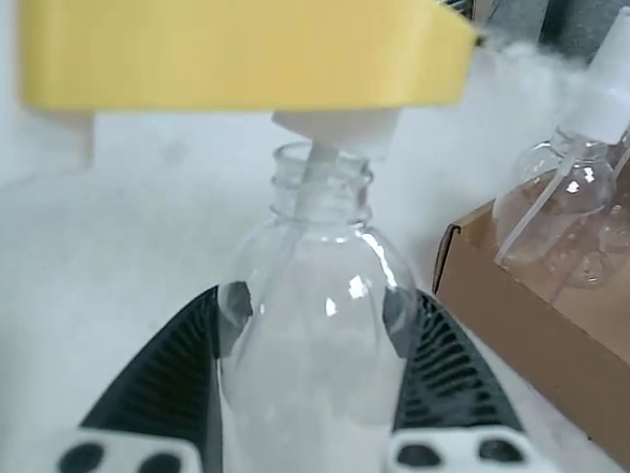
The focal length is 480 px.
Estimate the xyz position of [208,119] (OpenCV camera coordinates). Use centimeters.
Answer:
(-9.8, -10.7, 44.5)

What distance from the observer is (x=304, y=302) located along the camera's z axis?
0.110 metres

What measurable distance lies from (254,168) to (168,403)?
0.307m

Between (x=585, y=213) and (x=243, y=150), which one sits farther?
(x=243, y=150)

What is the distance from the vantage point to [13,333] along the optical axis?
259 millimetres

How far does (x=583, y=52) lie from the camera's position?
421 millimetres

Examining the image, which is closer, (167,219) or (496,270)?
(496,270)

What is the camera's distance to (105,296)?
0.916 feet

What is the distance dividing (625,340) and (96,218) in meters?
0.329

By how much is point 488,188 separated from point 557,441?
19.4cm

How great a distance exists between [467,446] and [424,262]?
0.232m

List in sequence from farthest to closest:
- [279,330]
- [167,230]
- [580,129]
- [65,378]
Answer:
1. [167,230]
2. [65,378]
3. [580,129]
4. [279,330]

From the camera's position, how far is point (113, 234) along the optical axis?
32.2 cm

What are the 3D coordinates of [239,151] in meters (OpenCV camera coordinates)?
(-0.063, -0.071, 0.404)

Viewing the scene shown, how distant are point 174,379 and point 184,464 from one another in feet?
0.082

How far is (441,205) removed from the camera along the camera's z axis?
0.346 meters

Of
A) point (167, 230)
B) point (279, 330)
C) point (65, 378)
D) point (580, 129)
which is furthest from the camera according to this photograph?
point (167, 230)

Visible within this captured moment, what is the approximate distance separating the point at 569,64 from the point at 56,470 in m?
0.492

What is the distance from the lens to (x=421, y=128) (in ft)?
1.411

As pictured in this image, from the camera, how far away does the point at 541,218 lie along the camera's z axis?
19.7 cm

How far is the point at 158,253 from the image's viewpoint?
30.9 centimetres

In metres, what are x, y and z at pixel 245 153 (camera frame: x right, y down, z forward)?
(-0.057, -0.068, 0.401)

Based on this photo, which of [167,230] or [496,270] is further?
[167,230]
